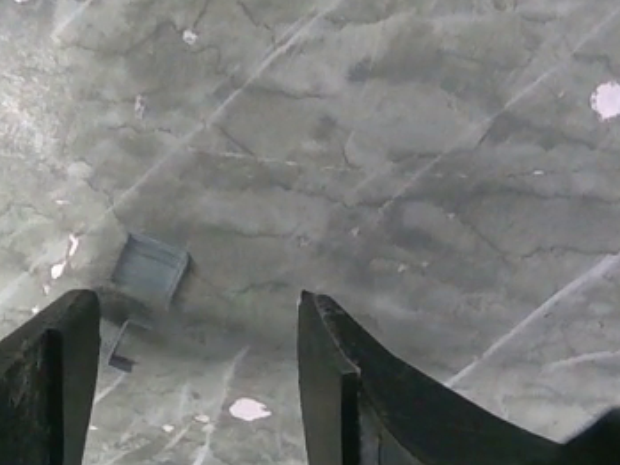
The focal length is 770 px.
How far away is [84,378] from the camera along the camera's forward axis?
0.459 ft

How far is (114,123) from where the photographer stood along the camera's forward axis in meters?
0.14

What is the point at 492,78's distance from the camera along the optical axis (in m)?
0.14

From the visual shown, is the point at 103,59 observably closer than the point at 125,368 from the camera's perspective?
Yes

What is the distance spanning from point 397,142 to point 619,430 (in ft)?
0.36

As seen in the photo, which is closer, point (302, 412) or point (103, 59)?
point (103, 59)

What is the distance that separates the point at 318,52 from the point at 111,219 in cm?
5.0

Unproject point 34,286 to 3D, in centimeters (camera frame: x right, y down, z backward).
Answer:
(-5.5, 1.1, -15.0)

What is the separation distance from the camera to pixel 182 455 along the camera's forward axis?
6.81 inches

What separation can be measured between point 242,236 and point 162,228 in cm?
1.6

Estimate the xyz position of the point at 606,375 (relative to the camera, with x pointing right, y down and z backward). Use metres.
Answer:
(0.063, 0.030, -0.172)

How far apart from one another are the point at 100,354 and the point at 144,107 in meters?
0.06

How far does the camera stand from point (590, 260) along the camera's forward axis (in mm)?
158

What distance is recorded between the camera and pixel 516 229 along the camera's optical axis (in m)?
0.15

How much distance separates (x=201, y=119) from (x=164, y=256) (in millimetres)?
29

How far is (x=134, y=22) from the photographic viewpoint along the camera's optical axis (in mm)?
128

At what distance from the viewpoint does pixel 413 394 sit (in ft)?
0.31

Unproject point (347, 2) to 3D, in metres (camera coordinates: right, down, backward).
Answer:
(0.006, -0.039, -0.131)

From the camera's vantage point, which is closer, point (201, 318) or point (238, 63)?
point (238, 63)

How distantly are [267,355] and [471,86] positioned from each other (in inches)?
2.67

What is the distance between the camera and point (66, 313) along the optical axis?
0.427 ft
